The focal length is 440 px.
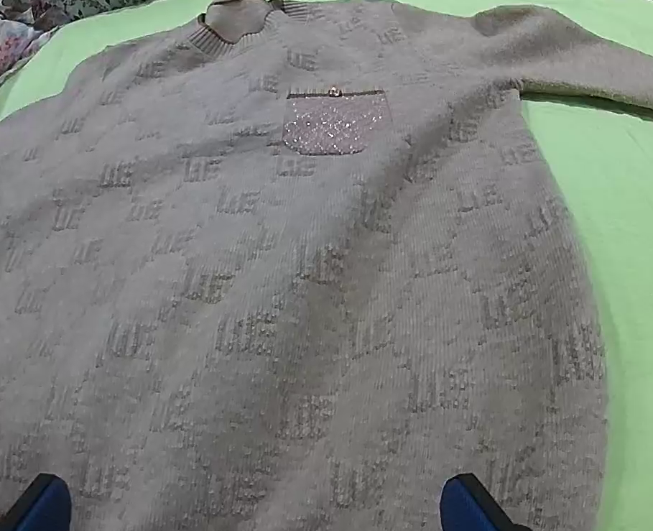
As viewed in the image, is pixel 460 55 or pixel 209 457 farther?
pixel 460 55

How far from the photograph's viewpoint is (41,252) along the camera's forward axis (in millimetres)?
266

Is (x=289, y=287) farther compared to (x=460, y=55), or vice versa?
(x=460, y=55)

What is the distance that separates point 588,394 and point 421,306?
88mm

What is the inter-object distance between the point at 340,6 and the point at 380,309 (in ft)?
1.233

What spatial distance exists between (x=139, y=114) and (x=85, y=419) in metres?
0.300

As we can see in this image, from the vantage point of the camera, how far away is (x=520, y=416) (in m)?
0.144

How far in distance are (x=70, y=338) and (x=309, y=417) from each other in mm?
139

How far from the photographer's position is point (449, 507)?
99 mm

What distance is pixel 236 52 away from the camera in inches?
16.05

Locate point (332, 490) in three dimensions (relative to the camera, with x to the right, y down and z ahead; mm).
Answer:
(5, 85, 153)

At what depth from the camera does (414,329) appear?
191 millimetres

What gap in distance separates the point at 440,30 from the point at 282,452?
1.346 ft

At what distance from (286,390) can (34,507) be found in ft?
0.401

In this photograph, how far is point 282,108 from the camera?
0.333 metres

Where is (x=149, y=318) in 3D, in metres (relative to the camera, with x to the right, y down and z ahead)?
(-0.089, 0.025, 0.208)

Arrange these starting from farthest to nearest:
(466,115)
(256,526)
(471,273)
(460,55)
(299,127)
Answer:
(460,55)
(299,127)
(466,115)
(471,273)
(256,526)

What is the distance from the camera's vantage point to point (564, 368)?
14.1 centimetres

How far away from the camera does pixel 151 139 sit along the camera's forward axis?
1.104ft

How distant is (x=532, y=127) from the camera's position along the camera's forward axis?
10.95 inches

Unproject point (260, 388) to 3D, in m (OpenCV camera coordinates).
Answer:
(-0.028, 0.052, 0.180)

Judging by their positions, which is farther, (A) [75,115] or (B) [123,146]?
(A) [75,115]

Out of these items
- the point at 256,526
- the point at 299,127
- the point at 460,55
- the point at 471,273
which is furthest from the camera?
the point at 460,55
